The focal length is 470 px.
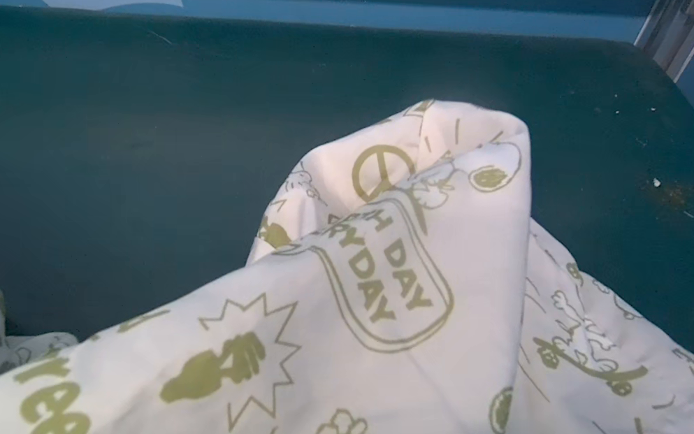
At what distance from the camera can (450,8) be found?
15.97 inches

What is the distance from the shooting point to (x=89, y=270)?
0.216 m

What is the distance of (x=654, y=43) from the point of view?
41.4cm

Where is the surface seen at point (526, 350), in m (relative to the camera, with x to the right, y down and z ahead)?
(0.071, 0.050, 0.190)

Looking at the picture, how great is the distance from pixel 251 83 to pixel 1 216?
0.178m

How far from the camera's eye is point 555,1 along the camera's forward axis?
0.403 m

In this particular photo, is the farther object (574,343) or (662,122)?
(662,122)

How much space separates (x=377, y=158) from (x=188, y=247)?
102 millimetres

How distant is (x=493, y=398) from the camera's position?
135 mm

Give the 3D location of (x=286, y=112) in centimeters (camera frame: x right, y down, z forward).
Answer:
(-4.2, -6.5, 31.7)

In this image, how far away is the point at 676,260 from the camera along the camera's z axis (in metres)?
0.266

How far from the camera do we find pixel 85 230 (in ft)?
0.762

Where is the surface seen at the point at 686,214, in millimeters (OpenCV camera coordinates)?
(199, 0, 292)

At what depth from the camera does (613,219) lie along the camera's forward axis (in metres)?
0.283

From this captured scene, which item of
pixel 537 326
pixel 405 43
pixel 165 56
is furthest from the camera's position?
pixel 405 43

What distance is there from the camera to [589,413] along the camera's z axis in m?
0.178

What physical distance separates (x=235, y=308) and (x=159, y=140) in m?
0.202

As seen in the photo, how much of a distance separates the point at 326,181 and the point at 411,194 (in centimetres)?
6.7

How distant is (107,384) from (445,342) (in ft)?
0.300

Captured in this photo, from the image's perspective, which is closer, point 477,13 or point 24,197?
point 24,197

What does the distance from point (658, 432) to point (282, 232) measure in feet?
0.530

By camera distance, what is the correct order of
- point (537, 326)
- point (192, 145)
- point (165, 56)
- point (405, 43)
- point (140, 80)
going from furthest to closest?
1. point (405, 43)
2. point (165, 56)
3. point (140, 80)
4. point (192, 145)
5. point (537, 326)

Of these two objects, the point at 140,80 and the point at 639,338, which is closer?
the point at 639,338
